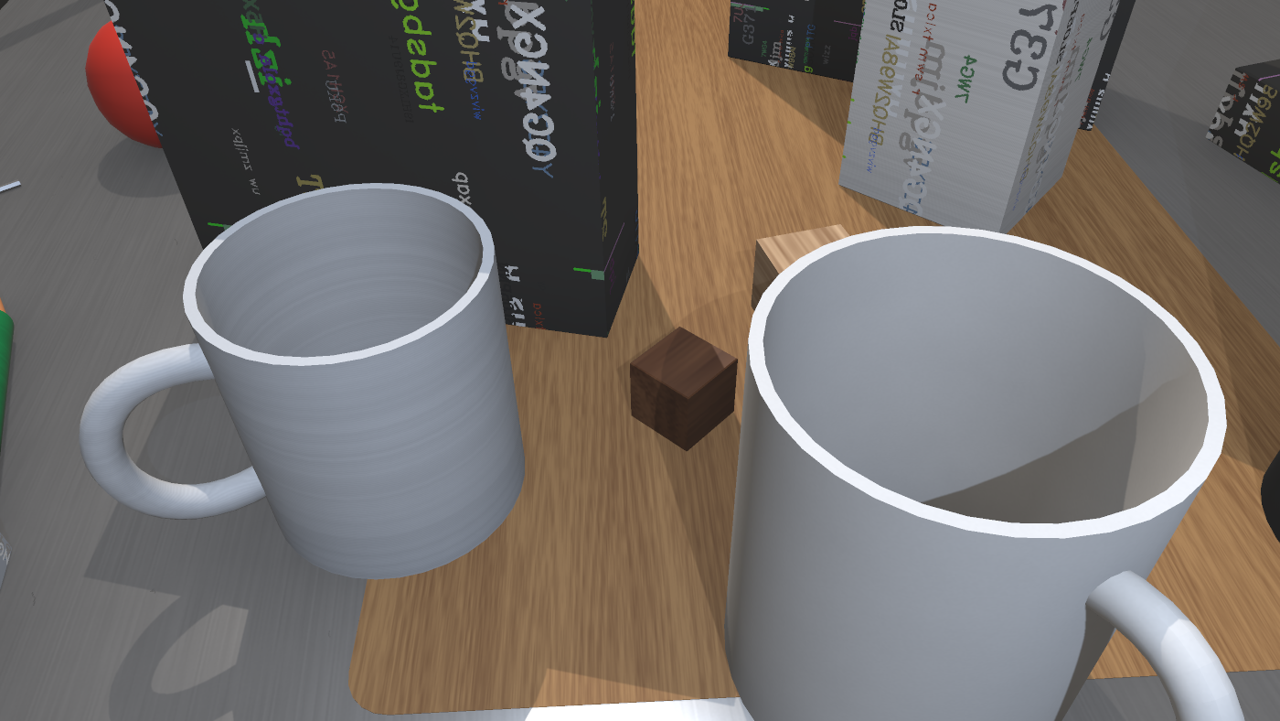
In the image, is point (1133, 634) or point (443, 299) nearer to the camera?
point (1133, 634)

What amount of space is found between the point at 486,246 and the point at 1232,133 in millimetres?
381

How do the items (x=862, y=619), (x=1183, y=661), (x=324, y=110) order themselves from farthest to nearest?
(x=324, y=110) > (x=862, y=619) > (x=1183, y=661)

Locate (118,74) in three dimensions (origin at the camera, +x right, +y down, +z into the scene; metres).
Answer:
(-0.234, -0.128, 0.420)

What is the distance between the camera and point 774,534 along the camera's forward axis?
0.192 meters

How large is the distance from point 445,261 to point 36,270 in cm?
22.0

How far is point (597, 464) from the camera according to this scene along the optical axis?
30.8 centimetres

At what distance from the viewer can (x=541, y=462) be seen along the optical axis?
1.012ft

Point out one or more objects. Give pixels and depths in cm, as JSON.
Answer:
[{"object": "cube", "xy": [683, 387], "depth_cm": 29.8}]

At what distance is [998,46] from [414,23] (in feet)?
0.694

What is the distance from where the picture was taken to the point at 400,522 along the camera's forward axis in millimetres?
261

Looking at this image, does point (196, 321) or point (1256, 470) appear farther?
point (1256, 470)

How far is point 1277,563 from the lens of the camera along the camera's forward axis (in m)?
0.275

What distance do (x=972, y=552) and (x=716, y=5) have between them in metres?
0.499

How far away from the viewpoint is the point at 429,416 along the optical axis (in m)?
0.241

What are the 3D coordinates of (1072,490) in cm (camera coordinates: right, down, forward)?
(10.8, 3.2, 23.4)

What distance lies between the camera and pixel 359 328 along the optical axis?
0.308 meters

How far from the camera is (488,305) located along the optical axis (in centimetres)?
24.6
